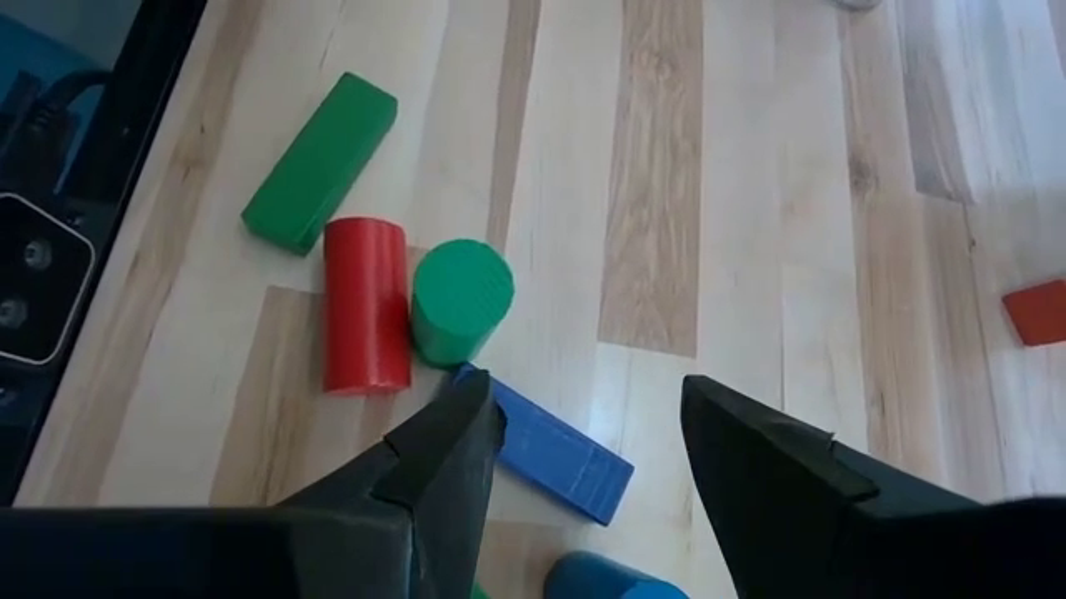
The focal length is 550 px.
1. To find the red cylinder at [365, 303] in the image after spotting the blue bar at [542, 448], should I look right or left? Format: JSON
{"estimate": "left"}
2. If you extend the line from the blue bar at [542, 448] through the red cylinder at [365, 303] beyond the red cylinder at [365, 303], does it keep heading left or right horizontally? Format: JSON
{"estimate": "left"}
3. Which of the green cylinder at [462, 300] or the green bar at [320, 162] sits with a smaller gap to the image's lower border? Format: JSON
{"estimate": "the green cylinder"}
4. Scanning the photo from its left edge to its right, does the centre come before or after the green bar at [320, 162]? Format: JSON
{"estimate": "after"}
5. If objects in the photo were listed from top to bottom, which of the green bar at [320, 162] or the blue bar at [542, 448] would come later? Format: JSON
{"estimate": "the blue bar"}
